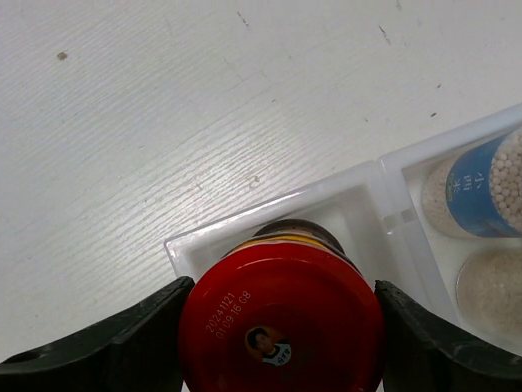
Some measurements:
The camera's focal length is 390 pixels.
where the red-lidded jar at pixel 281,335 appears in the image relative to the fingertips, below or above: Below.
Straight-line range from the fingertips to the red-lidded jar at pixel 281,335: 39 mm.
